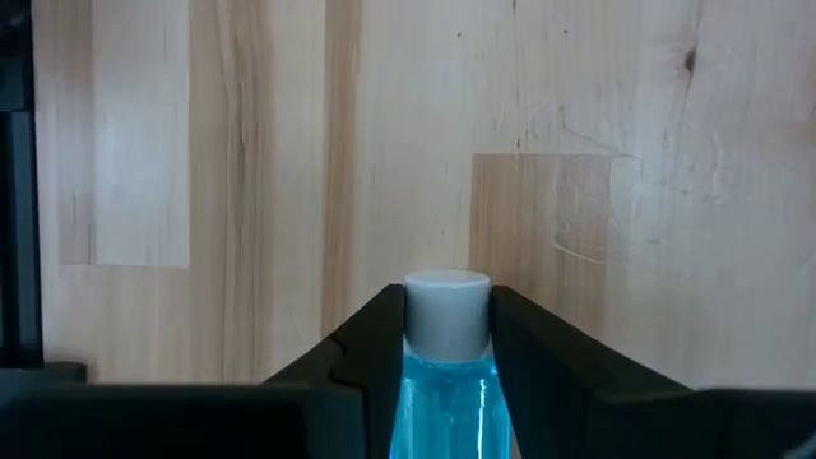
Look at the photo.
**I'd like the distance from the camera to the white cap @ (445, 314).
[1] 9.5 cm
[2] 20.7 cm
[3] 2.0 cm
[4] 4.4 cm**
[1]

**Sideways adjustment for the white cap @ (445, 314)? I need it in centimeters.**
Left: 0.2 cm.

